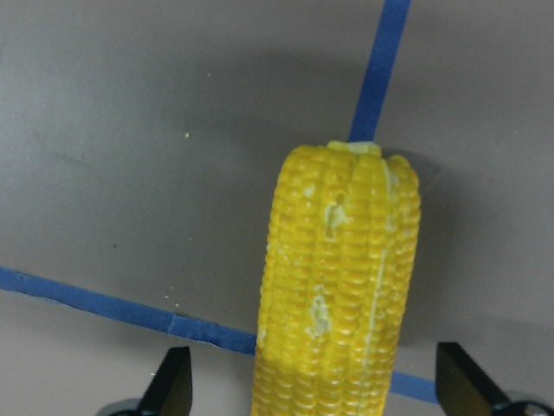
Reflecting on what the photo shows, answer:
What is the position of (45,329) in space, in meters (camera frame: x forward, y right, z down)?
(0.178, -0.104, 0.053)

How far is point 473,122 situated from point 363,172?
6.8cm

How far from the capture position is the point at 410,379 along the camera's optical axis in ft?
0.562

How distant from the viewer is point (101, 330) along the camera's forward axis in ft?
0.579

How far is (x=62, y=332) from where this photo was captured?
17.7 cm

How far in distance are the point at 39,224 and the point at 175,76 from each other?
0.086 meters

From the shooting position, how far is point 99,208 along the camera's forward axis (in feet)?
0.559

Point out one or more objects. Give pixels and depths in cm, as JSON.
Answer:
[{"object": "corn", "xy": [343, 286], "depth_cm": 12.1}]

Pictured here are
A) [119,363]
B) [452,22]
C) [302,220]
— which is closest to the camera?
[302,220]

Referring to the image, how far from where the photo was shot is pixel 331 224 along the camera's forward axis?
0.121 meters

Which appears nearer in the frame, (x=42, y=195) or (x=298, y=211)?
(x=298, y=211)

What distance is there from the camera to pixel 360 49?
0.158 m

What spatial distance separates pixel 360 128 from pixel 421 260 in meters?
0.060

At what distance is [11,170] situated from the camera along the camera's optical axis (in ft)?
0.559

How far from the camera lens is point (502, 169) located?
6.29 inches

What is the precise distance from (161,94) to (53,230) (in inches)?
2.95

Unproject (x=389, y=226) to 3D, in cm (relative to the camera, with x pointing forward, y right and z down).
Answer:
(12.0, 3.3, 0.5)

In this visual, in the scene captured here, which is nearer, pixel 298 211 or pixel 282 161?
pixel 298 211
